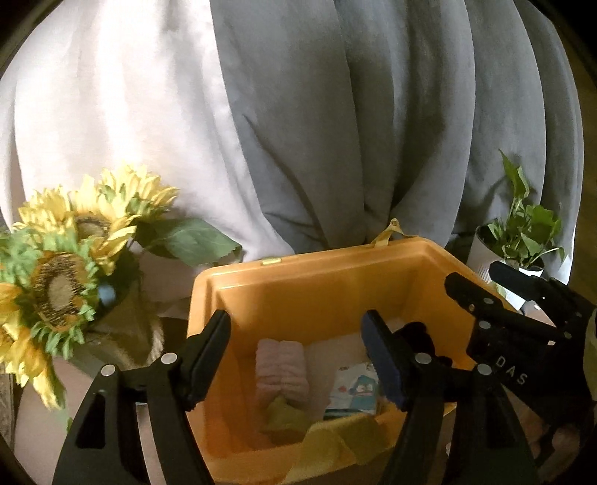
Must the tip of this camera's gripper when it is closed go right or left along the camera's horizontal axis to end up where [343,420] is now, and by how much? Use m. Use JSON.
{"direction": "right", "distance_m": 0.023}

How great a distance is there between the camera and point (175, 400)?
0.170 ft

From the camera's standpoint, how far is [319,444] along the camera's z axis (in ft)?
0.262

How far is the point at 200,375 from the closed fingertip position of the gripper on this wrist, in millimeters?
71

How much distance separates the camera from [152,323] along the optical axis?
0.194m

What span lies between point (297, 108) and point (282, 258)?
0.166m

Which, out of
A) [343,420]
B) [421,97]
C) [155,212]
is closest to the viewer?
[343,420]

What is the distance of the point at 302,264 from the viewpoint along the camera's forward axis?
0.237 metres

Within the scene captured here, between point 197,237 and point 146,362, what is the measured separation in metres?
0.148

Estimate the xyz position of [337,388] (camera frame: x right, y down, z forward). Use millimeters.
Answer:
(43, 141, 209)

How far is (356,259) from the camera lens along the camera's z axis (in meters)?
0.251

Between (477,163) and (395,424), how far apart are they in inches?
16.18

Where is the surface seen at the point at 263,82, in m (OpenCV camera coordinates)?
(-0.037, -0.195, 0.208)

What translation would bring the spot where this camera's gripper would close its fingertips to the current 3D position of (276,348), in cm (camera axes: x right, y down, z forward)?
(-2.2, 7.2, 11.2)

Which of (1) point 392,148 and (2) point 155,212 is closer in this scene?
(2) point 155,212

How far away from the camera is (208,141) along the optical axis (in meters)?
0.223

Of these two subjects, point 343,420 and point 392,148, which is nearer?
point 343,420

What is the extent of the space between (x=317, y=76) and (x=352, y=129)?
0.236 feet

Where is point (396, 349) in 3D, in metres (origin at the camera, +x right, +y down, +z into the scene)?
(0.038, 0.037, 0.077)

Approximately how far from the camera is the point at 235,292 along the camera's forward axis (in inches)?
8.83

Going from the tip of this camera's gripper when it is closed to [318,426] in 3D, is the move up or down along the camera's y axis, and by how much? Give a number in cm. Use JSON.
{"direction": "down", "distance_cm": 4.7}

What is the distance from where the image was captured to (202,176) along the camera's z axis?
23.3cm

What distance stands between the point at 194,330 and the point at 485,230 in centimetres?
39.1

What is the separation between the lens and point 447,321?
232 mm

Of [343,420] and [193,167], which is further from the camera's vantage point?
[193,167]

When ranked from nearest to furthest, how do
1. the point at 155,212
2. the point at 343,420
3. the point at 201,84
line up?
1. the point at 343,420
2. the point at 155,212
3. the point at 201,84

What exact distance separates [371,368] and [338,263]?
0.120 m
